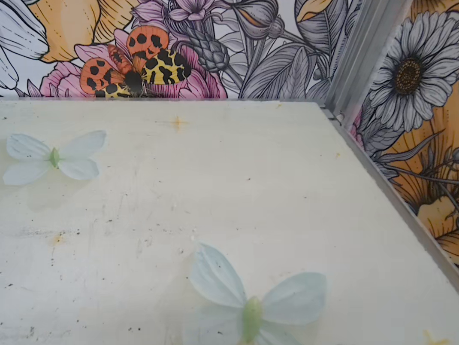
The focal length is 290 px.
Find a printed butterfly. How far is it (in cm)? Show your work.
Position in the image: (151, 64)
Edge pixels: (94, 94), (168, 49)
Size in pixels = √((168 - 94)² + (94 - 49)²) = 87 px
Actual size ≈ 12.1 cm
Distance = focal length · actual size / size in pixels = 290 · 12.1 / 87 = 40.3 cm
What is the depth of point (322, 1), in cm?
36.5
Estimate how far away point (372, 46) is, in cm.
38.2
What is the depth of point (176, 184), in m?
0.283
